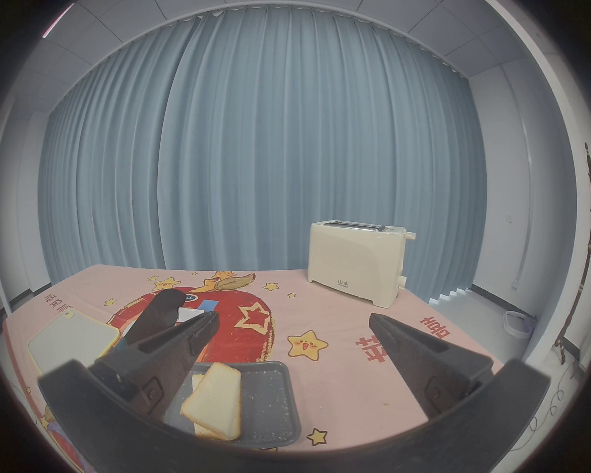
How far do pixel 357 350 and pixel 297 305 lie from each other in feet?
0.51

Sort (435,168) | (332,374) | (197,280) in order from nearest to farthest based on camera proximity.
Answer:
(332,374)
(197,280)
(435,168)

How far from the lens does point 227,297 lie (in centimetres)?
34.5

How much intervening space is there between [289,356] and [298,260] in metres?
0.82

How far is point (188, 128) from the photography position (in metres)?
0.76

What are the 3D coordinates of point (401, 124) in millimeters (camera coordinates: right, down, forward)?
(775, -824, 887)

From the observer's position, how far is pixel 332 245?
0.36 m

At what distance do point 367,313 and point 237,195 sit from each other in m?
0.88

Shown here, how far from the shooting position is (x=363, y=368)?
171 mm

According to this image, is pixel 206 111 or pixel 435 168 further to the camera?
pixel 435 168

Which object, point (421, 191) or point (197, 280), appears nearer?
point (197, 280)

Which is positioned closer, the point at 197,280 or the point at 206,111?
the point at 197,280

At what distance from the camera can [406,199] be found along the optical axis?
1.01 metres

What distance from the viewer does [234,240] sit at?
95.4 centimetres

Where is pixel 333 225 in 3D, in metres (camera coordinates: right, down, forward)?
(0.093, -0.029, 0.392)

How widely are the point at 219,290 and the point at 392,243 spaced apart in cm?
40.9

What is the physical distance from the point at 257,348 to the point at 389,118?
1.42 metres

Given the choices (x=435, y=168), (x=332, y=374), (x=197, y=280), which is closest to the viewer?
(x=332, y=374)

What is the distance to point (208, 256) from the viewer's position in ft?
3.21

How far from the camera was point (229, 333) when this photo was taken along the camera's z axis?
9.27 inches

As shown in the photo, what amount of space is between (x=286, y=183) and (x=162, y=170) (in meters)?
0.80

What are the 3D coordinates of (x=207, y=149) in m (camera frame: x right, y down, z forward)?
(-0.551, -0.546, 0.850)

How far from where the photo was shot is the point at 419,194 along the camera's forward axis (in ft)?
3.35
